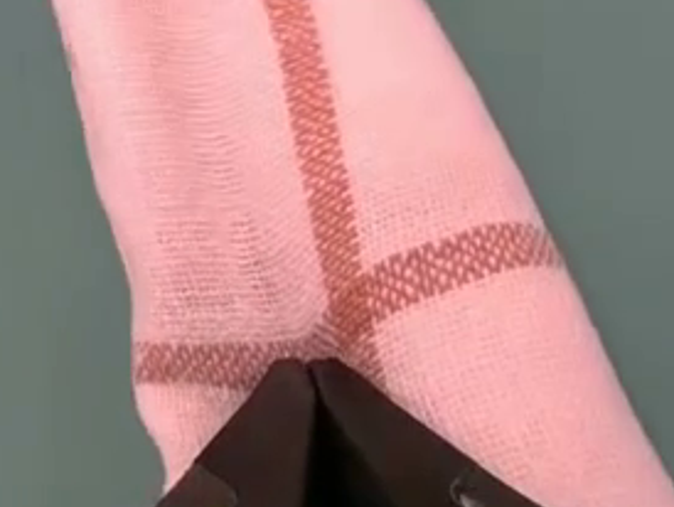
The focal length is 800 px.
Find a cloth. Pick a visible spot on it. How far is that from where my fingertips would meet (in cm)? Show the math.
Where the fingertips would meet: pixel (309, 406), depth ≈ 11.0 cm
Cloth: pixel (330, 232), depth ≈ 10.6 cm
Ahead = object depth - fingertip depth = 10.6 - 11.0 = -0.4 cm
Right of the fingertips ≈ 0.3 cm
Down from the fingertips ≈ -2.4 cm
Distance = sqrt(ahead^2 + right^2 + down^2) = sqrt((-0.4)^2 + 0.3^2 + (-2.4)^2) = 2.5 cm
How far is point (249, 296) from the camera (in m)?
0.107
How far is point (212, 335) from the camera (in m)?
0.105
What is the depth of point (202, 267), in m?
0.108
